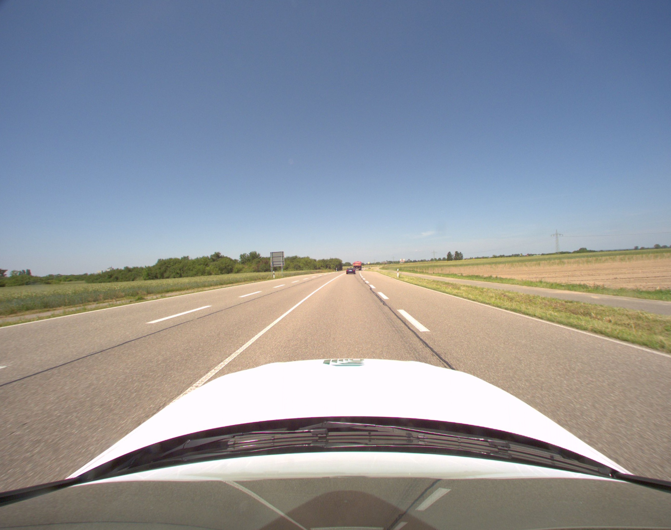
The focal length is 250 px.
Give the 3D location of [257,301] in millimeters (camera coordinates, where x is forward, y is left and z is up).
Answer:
(11499, 3782, -1707)

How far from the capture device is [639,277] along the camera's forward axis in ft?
69.2

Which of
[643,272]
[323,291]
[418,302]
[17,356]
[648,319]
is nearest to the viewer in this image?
[17,356]

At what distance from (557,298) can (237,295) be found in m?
14.9

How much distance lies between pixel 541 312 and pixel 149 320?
11889mm

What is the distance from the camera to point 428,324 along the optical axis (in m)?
6.46

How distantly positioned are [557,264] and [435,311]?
181 ft

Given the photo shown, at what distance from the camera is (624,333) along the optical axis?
5.26m

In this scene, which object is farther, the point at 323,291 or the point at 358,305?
the point at 323,291

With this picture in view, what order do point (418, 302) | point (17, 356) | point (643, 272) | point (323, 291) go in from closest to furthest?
point (17, 356)
point (418, 302)
point (323, 291)
point (643, 272)

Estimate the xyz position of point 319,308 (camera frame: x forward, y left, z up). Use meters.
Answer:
(9.23, 0.77, -1.62)

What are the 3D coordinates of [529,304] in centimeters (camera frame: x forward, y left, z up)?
(1021, -770, -164)

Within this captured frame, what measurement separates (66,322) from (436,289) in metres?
16.5

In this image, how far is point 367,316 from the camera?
768 cm

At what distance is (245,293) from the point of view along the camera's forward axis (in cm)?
1519

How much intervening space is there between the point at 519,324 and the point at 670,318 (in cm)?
392

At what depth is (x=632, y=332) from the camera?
5.55m

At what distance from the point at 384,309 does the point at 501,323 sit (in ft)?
11.4

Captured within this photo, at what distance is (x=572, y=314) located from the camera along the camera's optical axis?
7956 millimetres

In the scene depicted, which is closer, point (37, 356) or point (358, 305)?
point (37, 356)

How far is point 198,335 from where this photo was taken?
228 inches

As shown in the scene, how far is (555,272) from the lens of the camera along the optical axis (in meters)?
31.1
